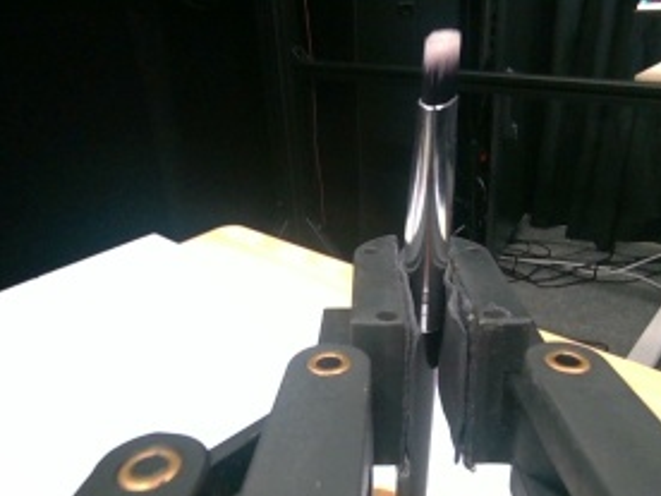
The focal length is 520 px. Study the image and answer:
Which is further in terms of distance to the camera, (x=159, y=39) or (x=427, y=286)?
(x=159, y=39)

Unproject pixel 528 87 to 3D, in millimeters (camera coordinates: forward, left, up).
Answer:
(962, -377, 306)

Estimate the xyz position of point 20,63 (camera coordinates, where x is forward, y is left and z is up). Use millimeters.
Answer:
(1091, 619, 370)

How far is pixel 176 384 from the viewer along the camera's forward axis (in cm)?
36.3

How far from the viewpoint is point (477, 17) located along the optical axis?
1653 mm

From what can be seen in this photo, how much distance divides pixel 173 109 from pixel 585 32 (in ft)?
4.37

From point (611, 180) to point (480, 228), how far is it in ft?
1.86

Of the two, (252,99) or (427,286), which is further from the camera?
(252,99)

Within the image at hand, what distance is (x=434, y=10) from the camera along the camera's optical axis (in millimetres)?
1349

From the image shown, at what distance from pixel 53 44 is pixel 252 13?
0.50m

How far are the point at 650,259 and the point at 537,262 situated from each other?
397 mm

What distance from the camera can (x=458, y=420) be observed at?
0.08 m

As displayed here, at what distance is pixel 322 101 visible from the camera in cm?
142.5

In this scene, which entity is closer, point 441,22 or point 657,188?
point 441,22

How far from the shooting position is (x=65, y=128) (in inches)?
46.62

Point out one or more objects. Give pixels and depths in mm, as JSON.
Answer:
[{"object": "thin brush", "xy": [429, 185], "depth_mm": 86}]

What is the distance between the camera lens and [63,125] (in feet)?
3.87

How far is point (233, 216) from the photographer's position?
155.7cm
